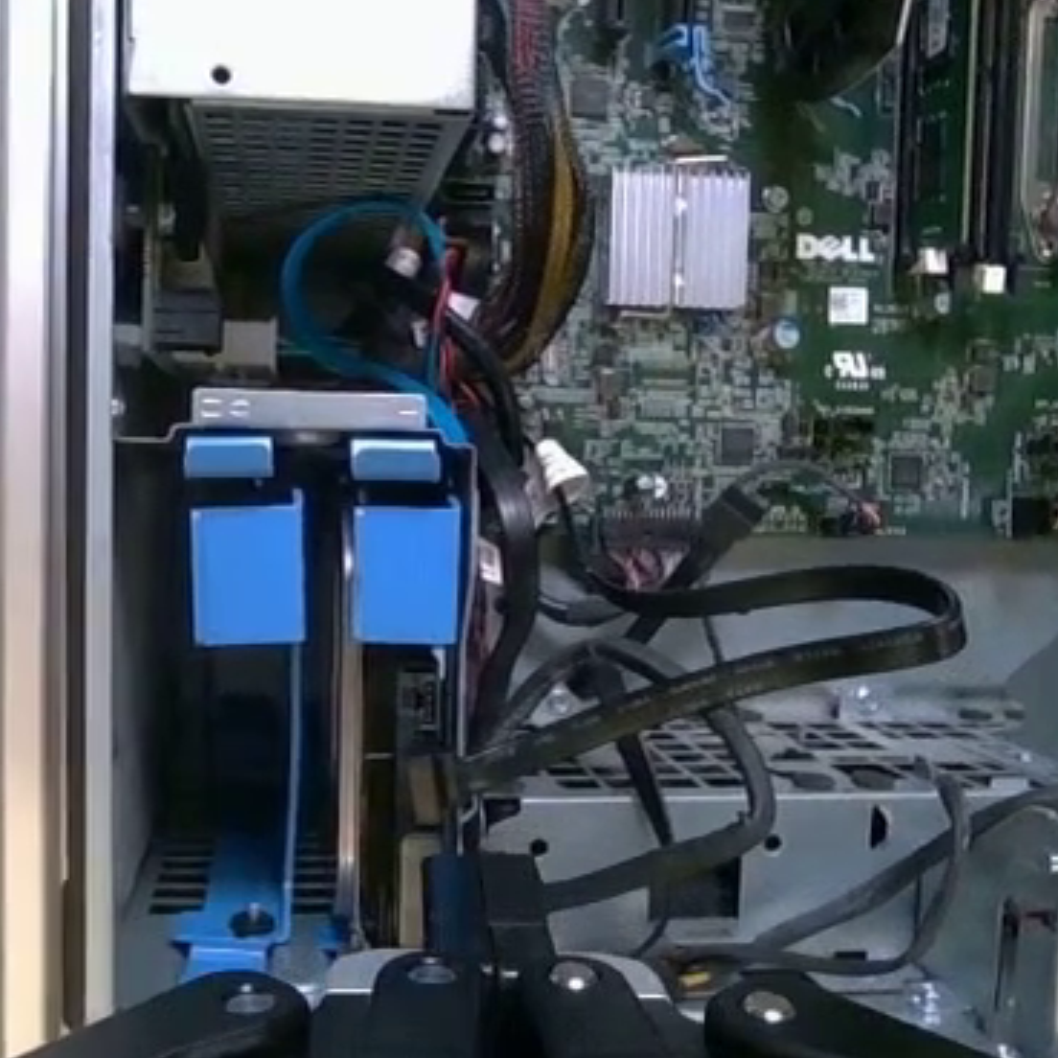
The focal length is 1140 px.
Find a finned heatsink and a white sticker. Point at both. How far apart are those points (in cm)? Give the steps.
Finned heatsink: at (674, 234), depth ≈ 34.7 cm
White sticker: at (849, 306), depth ≈ 35.9 cm
Offset across the image ≈ 6.2 cm
Depth offset = 35.9 - 34.7 = 1.2 cm
Total distance = sqrt(offset across the image^2 + depth offset^2) = sqrt(6.2^2 + 1.2^2) = 6.3 cm
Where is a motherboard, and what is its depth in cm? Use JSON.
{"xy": [958, 219], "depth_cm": 33.1}
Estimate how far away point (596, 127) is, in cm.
34.9
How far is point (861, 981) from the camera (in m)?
0.274
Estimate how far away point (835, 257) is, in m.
0.359
